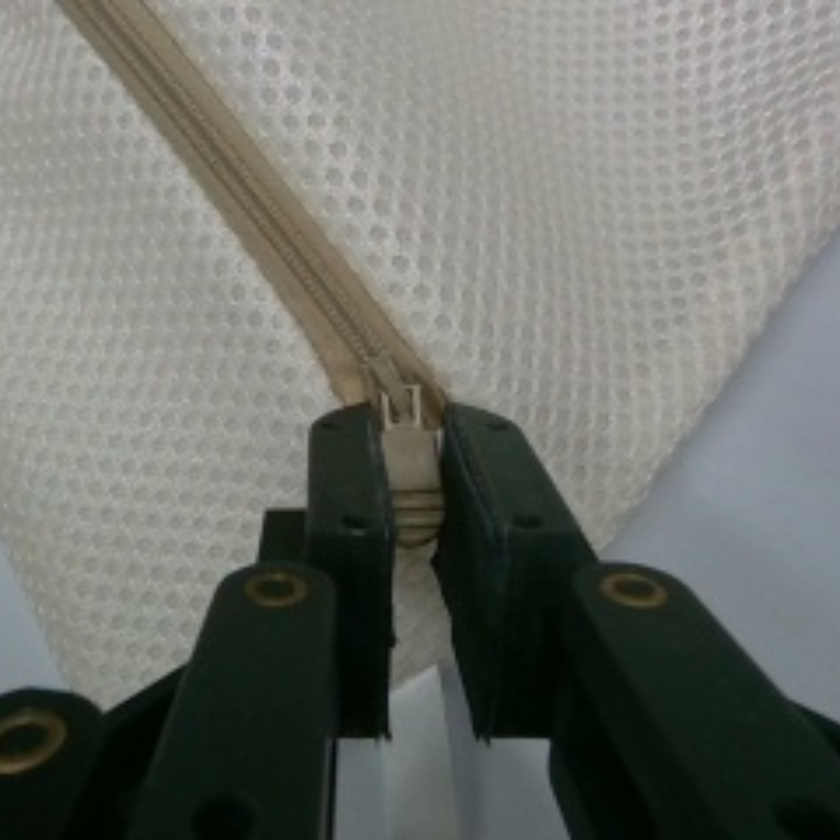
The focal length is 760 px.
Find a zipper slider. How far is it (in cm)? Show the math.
Position in the image: (411, 460)
Endpoints: (402, 384), (420, 544)
Apparent span = √((420 − 402)² + (544 − 384)²) = 161 px
Real span ≈ 2.1 cm
Depth = focal length × real span / apparent span = 760 × 2.1 / 161 = 9.9 cm
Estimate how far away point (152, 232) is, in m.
0.119
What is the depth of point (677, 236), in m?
0.127
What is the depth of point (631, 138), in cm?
13.6
